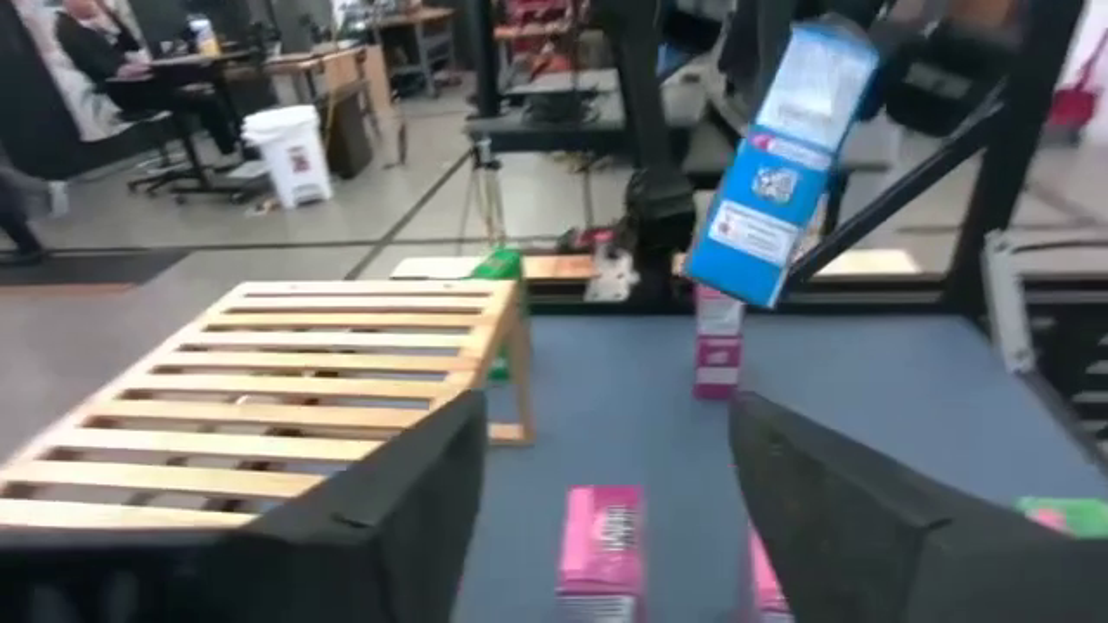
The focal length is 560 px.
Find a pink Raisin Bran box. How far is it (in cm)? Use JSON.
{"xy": [601, 587], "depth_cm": 27.5}
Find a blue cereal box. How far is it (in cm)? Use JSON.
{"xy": [774, 180], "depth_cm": 24.1}
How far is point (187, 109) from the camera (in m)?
3.92
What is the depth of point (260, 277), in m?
2.91
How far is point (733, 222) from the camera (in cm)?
24.6
